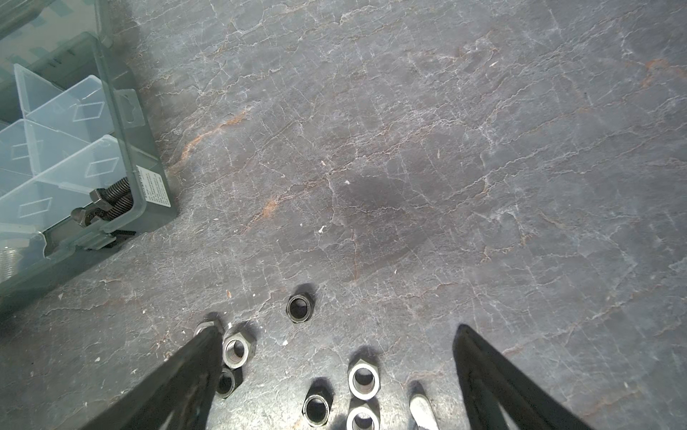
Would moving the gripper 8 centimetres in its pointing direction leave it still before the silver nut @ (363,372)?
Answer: no
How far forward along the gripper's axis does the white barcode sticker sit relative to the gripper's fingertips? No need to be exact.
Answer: 15 centimetres
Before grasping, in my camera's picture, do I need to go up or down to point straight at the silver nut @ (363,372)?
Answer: down
